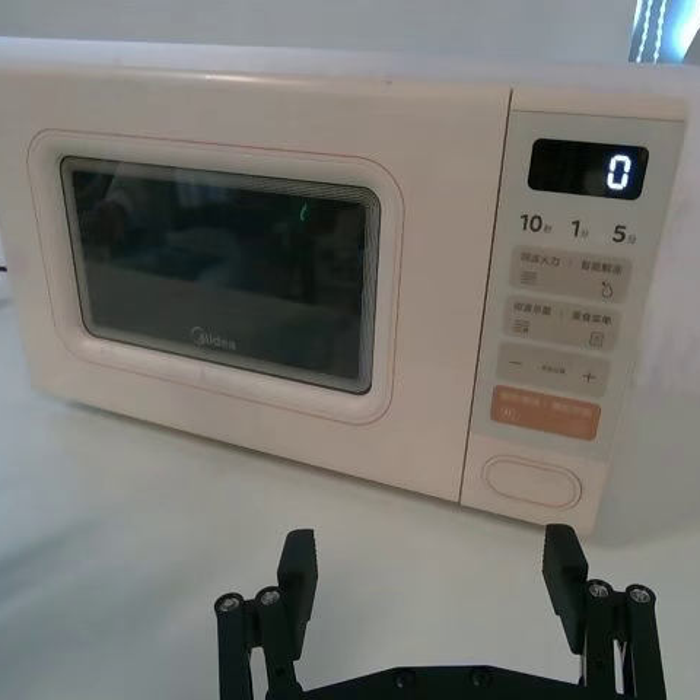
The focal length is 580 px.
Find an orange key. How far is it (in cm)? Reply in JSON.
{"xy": [546, 413], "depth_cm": 31.7}
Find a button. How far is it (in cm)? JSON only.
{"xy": [533, 481], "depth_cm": 33.4}
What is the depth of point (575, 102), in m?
0.260
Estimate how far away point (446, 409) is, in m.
0.336
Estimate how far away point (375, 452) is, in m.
0.365
